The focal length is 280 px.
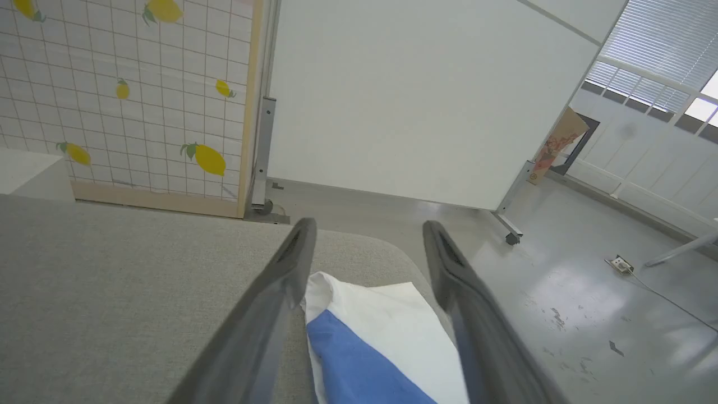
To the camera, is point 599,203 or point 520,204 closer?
point 520,204

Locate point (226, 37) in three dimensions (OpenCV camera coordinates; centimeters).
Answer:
(-31.7, -39.2, 64.7)

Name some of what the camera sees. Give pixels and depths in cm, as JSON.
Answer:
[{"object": "grey table", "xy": [111, 281], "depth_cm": 25.6}, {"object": "garment", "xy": [364, 342], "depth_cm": 24.3}]

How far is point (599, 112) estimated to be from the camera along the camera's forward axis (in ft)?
8.476

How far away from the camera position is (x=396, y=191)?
121.8cm

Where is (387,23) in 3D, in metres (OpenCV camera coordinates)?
(0.089, -0.554, 0.853)

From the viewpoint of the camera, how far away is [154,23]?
23.74 inches

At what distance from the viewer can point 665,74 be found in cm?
218.3

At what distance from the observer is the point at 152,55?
0.635 metres

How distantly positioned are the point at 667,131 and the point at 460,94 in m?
2.548

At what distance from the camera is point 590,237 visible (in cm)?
168.6

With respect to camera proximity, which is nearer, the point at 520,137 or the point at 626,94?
the point at 520,137

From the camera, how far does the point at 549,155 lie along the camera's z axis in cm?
228.3

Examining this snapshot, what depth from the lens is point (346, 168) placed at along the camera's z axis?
3.624 ft

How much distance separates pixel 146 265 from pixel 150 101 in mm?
604

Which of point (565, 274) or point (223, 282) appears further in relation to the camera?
point (565, 274)

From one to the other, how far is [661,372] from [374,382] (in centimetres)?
126.1

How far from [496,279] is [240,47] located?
113.2 centimetres
